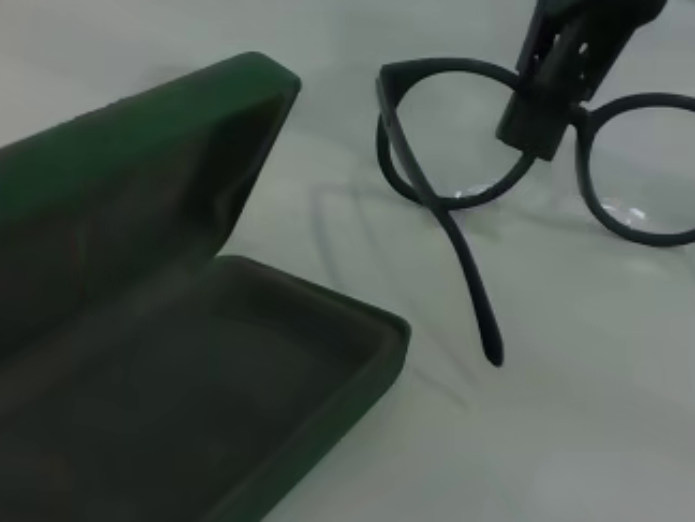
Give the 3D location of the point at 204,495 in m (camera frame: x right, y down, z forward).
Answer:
(-0.032, 0.053, 0.292)

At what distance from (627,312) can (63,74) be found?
253 mm

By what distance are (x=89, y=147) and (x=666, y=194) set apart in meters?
0.323

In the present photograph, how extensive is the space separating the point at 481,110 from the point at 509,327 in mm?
204

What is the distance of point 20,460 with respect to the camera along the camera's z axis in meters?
0.288

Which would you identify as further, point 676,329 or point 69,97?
point 69,97

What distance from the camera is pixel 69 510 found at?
27.8 cm

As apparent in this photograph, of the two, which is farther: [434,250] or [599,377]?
[434,250]

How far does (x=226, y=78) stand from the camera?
33.1 cm

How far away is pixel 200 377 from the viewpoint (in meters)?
0.333

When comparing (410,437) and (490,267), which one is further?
(490,267)

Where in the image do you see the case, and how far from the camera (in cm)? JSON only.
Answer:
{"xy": [91, 389], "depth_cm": 31.7}

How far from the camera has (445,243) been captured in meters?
0.459

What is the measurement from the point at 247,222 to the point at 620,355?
0.133 m

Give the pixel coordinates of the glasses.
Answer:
(603, 177)

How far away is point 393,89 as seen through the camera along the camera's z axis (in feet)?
1.481

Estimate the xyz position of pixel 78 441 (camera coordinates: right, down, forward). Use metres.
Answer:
(-0.062, 0.041, 0.298)

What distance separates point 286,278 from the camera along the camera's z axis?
37.9 centimetres

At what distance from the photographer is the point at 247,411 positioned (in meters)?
0.324
